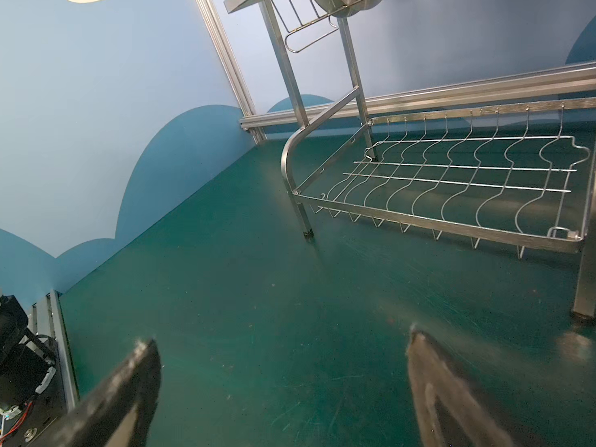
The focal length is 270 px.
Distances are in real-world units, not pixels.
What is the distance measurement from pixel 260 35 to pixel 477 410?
33.56 inches

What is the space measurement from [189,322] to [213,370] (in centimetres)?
10.0

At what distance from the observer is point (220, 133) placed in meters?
0.858

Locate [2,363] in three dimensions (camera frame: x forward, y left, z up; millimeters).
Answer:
(334, 382, -168)

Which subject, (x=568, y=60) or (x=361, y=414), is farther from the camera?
(x=568, y=60)

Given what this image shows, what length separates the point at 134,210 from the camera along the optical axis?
71.7cm

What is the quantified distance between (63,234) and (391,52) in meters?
0.833

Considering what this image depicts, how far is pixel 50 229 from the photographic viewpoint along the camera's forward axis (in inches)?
23.47

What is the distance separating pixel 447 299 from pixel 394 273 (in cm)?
6.3

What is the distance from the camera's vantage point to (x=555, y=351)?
0.814ft

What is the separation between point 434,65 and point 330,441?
1.870ft

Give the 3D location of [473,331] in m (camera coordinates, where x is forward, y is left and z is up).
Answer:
(0.277, -0.162, -0.092)

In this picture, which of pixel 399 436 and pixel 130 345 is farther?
pixel 130 345

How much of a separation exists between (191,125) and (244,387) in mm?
705

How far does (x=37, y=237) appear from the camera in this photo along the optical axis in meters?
0.583

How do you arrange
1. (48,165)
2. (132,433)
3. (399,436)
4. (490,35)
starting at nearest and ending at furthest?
(132,433), (399,436), (490,35), (48,165)

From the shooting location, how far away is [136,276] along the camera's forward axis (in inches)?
22.13

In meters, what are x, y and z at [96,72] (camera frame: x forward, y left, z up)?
(0.597, 0.490, 0.341)

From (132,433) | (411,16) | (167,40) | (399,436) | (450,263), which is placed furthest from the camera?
(167,40)

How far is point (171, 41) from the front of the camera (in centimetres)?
70.1

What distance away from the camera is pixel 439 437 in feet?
0.289

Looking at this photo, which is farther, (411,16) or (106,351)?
(411,16)

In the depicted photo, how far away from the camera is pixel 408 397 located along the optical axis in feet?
0.834
